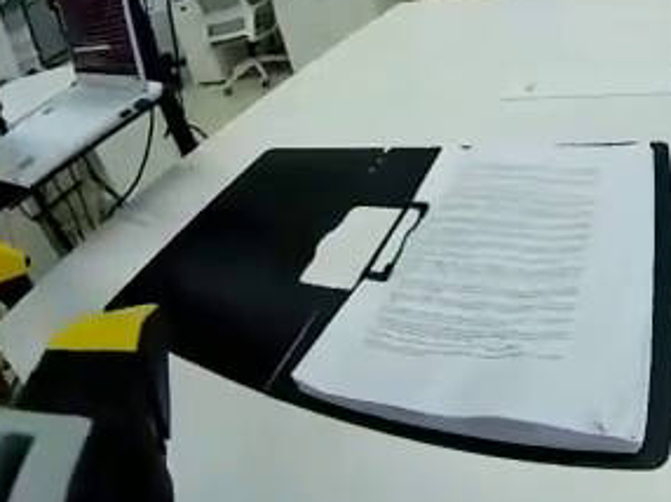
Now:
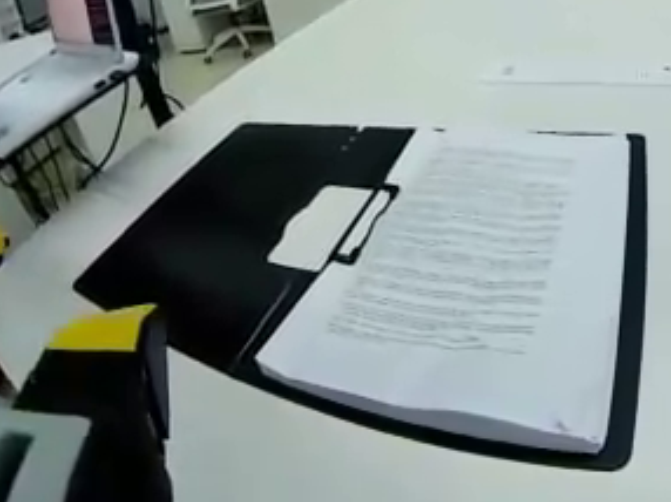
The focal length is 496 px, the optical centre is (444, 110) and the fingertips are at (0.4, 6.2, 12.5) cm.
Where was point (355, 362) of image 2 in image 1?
[391, 375]
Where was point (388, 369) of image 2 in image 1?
[424, 380]
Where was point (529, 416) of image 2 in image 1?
[566, 419]
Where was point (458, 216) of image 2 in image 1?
[488, 230]
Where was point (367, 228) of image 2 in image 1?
[398, 245]
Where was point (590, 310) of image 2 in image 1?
[623, 314]
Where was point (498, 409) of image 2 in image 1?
[535, 414]
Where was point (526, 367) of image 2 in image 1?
[563, 371]
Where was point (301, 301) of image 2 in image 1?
[335, 318]
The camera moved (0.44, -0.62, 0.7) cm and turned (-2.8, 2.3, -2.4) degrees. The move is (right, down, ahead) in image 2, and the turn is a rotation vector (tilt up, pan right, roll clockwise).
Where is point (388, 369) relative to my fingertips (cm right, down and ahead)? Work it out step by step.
Same point in image 1: (424, 380)
Lens distortion: too large to triangulate
Estimated depth: about 26.1 cm
Right of the camera: about -3.3 cm
Down from the camera: about 15.2 cm
From the fingertips = (right, down, depth) - fingertips = (-3.3, 15.2, 26.1) - (0.4, 6.2, 12.5) = (-3.7, 9.0, 13.6) cm
Would the fingertips close on that exact spot? no
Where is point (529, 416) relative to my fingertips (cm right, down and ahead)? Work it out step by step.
Same point in image 1: (566, 419)
Lens distortion: too large to triangulate
Estimated depth: about 21.9 cm
Right of the camera: about 4.4 cm
Down from the camera: about 15.8 cm
From the fingertips = (right, down, depth) - fingertips = (4.4, 15.8, 21.9) - (0.4, 6.2, 12.5) = (4.0, 9.6, 9.4) cm
Would the fingertips close on that exact spot? no
